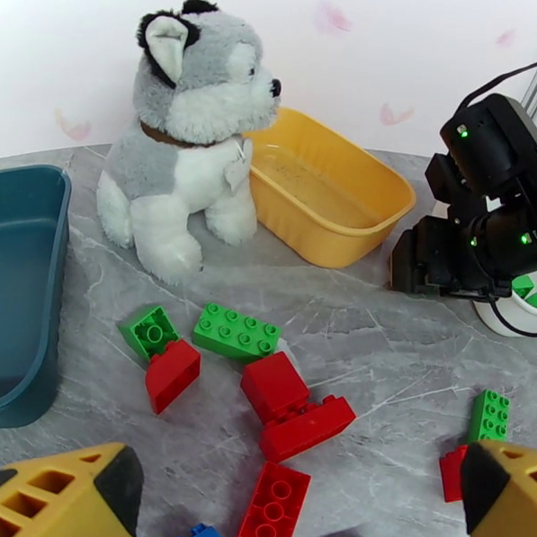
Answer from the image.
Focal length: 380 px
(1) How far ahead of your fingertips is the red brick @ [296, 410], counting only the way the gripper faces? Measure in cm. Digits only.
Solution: 12.5
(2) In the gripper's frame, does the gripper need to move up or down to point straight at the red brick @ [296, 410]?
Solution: down
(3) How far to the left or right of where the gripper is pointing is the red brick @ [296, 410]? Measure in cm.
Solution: left 0.6
